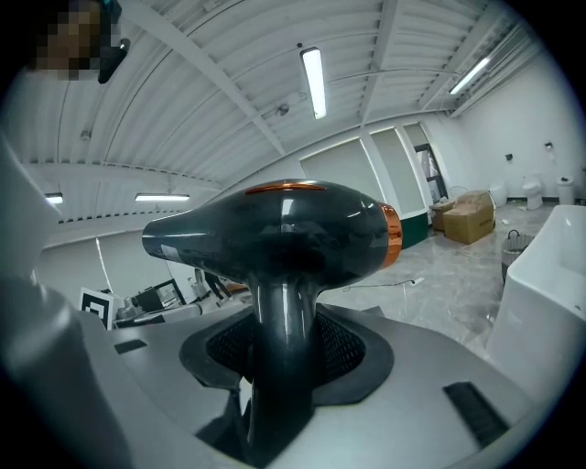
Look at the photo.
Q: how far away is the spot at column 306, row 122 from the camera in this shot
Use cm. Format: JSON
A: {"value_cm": 219.1}
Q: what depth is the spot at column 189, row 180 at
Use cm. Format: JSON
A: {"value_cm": 240.0}
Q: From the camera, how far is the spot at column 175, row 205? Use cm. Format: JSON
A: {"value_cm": 334.6}
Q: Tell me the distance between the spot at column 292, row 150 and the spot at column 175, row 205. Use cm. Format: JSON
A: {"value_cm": 362.9}
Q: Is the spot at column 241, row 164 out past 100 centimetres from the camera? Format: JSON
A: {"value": true}
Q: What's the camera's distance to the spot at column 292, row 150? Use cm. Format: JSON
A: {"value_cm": 276.8}
